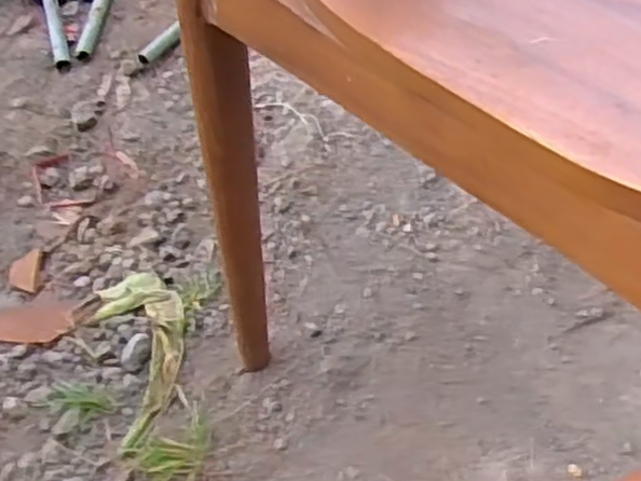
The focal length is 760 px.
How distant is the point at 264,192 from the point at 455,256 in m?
0.240

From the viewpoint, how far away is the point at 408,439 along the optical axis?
684mm

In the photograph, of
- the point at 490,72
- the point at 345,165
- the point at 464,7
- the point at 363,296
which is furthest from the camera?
the point at 345,165

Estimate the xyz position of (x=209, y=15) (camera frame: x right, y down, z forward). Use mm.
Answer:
(-66, -138, 480)

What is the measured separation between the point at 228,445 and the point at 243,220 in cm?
22.8

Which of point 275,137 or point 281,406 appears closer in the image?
point 281,406

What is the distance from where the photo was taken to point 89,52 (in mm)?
1089

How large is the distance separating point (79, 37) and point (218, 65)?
67.8 centimetres

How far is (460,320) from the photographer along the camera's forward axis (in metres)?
0.747

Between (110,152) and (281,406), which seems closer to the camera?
(281,406)

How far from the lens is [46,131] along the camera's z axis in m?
1.035

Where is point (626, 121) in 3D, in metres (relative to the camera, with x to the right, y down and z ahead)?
(0.127, -0.050, 0.305)

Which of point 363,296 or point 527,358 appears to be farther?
point 363,296

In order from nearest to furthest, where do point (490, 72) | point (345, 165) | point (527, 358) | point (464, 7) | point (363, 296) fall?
point (490, 72) < point (464, 7) < point (527, 358) < point (363, 296) < point (345, 165)

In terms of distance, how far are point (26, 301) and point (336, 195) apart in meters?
0.348

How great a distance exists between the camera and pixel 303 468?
0.701 meters

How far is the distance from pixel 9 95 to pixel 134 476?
2.007ft

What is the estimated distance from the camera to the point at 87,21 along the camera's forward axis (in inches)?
44.99

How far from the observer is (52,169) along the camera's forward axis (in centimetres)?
97.3

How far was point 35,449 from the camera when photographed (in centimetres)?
73.7

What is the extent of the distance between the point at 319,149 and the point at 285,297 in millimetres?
205

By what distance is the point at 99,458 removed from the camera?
0.717 meters

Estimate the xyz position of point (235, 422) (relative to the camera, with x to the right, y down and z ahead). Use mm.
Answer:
(-76, 168, 721)
